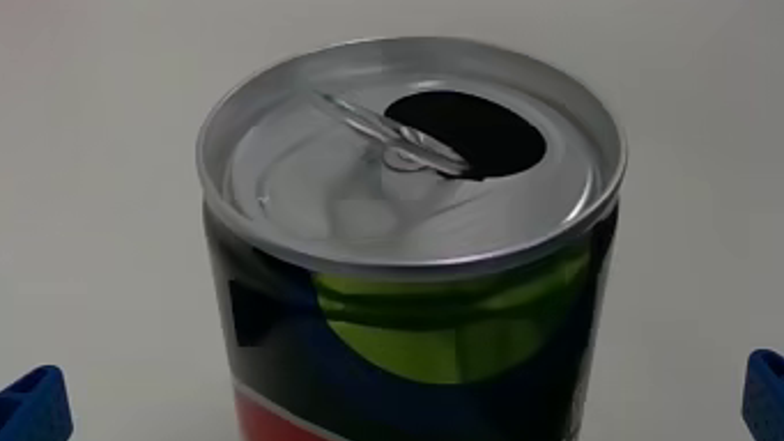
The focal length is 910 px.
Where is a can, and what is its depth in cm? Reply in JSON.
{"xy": [408, 292], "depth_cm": 9.4}
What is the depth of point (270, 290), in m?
0.098
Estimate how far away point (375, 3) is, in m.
0.402
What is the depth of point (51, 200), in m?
0.278
